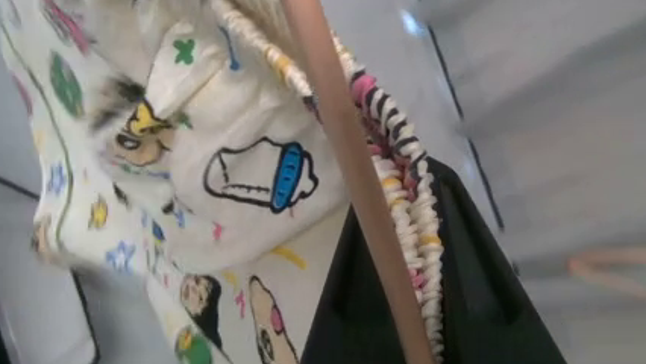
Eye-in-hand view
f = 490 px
Query: From this vantage point, how far off is the point at <461, 144>?
A: 1027 millimeters
B: 2392 millimeters
C: 1567 millimeters
D: 673 millimeters
Result: C
Query: how far away is the point at <490, 102> from the camera in this shot
A: 1283 millimeters
B: 2788 millimeters
Result: A
Query: Please report the distance between the lens and the point at <467, 62>.
A: 176 millimeters
B: 348 millimeters
C: 1354 millimeters
D: 686 millimeters
Result: C
Query: From where the camera stands, is the point at <583, 137> or the point at <21, 319> closer?
A: the point at <583, 137>
B: the point at <21, 319>
Result: B
Query: Give me the direct distance from the point at <21, 319> to the point at <461, 144>.
A: 2604 millimeters
B: 1256 millimeters
C: 606 millimeters
Result: B
Query: If I'm looking through this camera, how far away is the point at <548, 31>?
A: 2859 millimeters
B: 1058 millimeters
C: 1739 millimeters
Result: B
Query: What's the distance to the point at <3, 103> from the camera position?
A: 2251 millimeters
B: 1023 millimeters
Result: B
